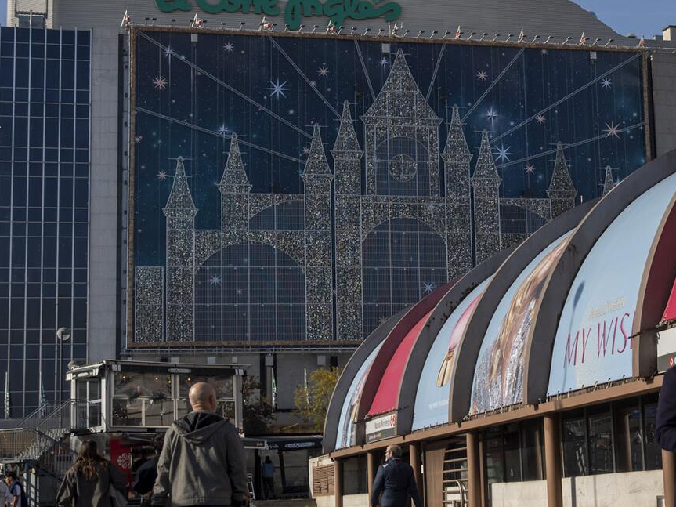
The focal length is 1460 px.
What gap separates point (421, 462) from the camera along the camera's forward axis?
38.3 metres

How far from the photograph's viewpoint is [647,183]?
27.3 meters

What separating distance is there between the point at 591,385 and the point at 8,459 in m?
55.8

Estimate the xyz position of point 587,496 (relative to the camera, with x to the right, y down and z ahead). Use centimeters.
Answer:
(434, 424, 2526)

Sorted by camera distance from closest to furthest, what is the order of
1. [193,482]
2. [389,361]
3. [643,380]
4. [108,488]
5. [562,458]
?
[193,482], [108,488], [643,380], [562,458], [389,361]

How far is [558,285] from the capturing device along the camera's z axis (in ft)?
89.2

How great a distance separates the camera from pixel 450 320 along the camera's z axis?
124 ft

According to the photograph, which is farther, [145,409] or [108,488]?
[145,409]

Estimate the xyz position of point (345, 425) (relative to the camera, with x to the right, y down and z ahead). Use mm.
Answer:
(279, 5505, 47394)

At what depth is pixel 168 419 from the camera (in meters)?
50.8

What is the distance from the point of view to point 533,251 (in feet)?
107

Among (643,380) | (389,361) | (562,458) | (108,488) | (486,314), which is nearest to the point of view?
(108,488)

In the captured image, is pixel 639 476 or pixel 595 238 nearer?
pixel 639 476

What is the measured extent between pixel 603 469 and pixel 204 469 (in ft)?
50.0

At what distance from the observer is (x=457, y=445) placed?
34877 millimetres

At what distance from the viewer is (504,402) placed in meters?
28.7

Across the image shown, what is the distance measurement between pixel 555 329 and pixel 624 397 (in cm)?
376

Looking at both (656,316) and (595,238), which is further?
(595,238)

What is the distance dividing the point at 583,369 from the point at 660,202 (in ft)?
10.5

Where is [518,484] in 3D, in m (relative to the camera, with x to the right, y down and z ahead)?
(3.61, 4.62, 29.10)

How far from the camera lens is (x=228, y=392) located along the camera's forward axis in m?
60.5

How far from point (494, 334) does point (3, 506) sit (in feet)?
34.3

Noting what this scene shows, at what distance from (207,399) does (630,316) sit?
509 inches
